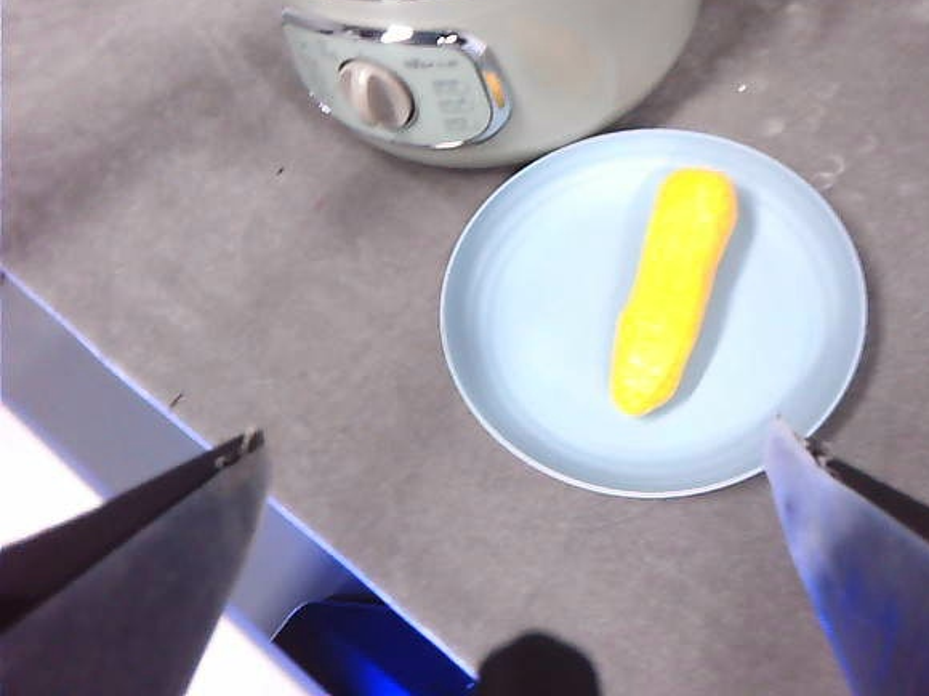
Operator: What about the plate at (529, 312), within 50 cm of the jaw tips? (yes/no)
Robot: yes
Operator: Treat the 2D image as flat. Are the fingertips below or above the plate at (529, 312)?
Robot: below
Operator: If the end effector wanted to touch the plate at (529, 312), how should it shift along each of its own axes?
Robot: right: 0.3 cm; down: 6.4 cm; forward: 23.2 cm
